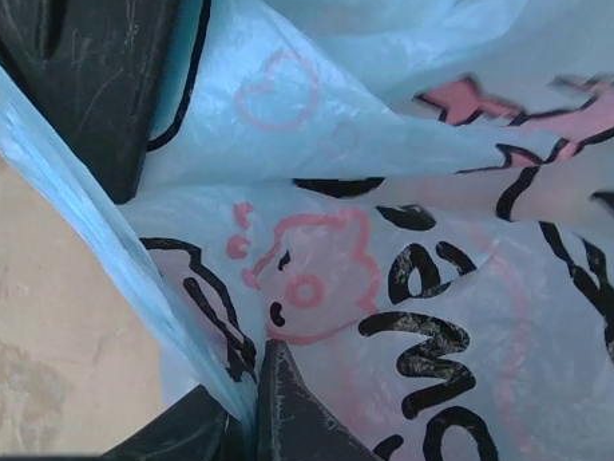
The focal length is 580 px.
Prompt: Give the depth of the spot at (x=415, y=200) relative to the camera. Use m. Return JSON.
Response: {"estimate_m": 0.171}

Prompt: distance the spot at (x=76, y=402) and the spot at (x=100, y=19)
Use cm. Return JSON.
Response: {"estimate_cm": 25.7}

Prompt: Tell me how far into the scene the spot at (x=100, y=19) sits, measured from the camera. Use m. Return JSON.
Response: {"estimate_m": 0.112}

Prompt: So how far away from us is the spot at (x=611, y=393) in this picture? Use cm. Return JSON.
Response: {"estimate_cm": 16.5}

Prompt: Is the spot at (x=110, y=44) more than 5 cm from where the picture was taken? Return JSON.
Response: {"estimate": true}

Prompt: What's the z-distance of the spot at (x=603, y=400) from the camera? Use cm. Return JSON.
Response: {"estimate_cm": 16.5}

